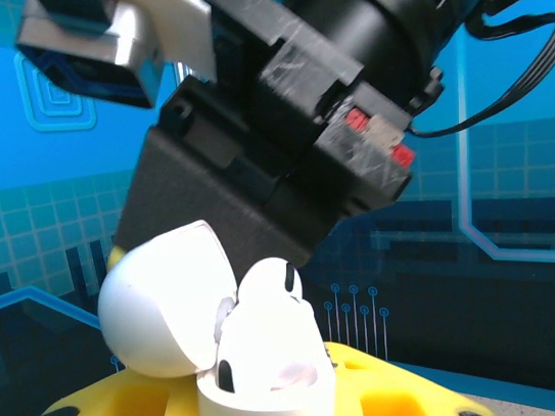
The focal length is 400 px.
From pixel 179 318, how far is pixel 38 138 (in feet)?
2.051

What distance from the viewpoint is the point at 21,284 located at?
1.778ft

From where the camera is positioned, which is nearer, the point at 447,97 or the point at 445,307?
the point at 447,97

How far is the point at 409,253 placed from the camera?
68.3 centimetres

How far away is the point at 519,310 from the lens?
61.6cm

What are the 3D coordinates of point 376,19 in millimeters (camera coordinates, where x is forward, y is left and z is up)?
(119, -29, 55)

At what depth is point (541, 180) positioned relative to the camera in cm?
57.0

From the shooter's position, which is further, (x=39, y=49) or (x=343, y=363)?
(x=39, y=49)

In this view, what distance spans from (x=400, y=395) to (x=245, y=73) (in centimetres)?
8.5

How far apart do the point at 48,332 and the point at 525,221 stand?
0.722m

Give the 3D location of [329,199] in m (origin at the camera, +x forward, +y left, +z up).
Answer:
(0.117, -0.015, 0.002)

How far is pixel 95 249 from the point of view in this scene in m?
0.644

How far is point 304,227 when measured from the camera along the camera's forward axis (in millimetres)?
118

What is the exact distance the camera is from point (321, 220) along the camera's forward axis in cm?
11.8

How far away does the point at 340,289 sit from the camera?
2.497 ft

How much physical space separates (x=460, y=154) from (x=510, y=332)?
11.43 inches

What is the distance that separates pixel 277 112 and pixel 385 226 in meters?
0.627

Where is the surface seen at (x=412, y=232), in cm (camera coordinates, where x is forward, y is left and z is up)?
(67.3, -22.5, -4.1)

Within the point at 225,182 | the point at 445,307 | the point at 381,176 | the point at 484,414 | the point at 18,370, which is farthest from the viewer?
the point at 445,307

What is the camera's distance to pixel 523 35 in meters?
0.546

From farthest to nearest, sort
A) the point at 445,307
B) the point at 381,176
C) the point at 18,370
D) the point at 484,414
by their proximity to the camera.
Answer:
1. the point at 445,307
2. the point at 18,370
3. the point at 381,176
4. the point at 484,414

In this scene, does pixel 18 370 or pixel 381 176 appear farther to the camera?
pixel 18 370
